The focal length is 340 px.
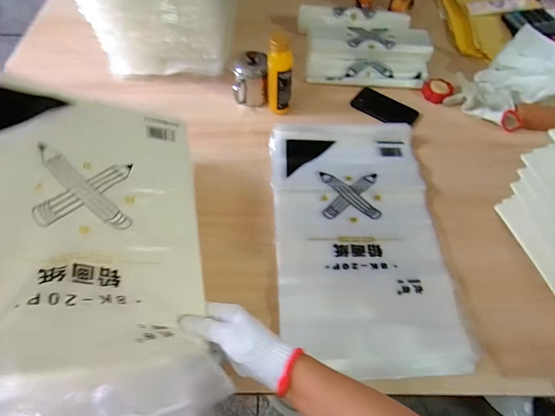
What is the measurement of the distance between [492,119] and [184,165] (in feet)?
2.178

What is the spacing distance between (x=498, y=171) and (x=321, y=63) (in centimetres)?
45.4

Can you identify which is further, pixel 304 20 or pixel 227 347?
pixel 304 20

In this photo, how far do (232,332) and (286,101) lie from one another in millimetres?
532

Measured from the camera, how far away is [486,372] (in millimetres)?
511

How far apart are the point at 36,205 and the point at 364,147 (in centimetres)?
58.0

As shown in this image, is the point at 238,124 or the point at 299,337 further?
the point at 238,124

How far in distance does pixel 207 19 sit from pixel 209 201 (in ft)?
1.308

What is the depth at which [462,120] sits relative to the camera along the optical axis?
78.7cm

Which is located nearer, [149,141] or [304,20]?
[149,141]

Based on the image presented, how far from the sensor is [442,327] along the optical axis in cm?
53.6

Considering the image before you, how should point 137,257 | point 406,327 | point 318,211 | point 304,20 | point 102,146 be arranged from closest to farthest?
point 137,257 → point 102,146 → point 406,327 → point 318,211 → point 304,20

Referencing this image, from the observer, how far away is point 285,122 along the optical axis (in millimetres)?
753

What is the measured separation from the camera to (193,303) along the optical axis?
0.436 m

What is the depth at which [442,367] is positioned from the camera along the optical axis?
20.05 inches

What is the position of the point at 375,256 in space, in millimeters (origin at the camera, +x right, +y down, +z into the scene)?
(173, 86, 603)

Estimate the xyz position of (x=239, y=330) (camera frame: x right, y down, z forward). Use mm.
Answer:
(-44, 144, 399)

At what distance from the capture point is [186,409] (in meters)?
0.399

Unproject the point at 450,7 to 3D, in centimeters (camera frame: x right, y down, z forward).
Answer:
(48.1, -55.5, 94.6)

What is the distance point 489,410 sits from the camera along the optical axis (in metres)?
1.155

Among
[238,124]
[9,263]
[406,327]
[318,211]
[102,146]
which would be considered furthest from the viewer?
[238,124]

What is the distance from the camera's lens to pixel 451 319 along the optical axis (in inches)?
21.22

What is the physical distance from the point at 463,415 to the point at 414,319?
2.904 feet
